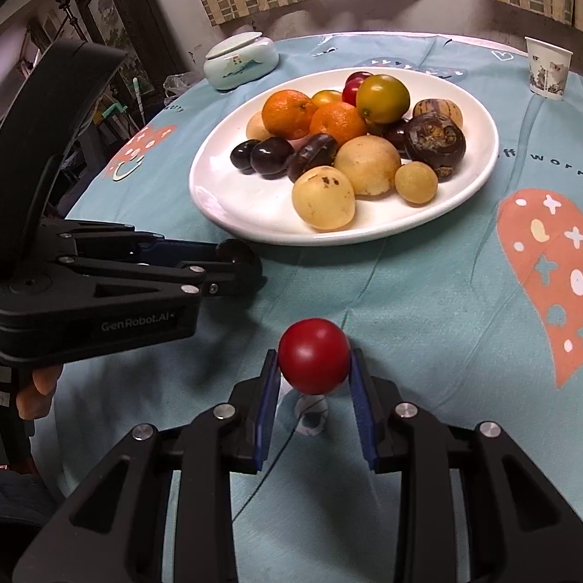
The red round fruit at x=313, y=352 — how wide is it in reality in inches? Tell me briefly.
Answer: Around 1.2 in, I'd say.
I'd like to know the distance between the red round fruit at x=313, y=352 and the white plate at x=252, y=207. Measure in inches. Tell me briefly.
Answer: Approximately 5.3 in.
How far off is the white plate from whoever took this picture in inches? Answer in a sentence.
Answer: That's 8.0 in.
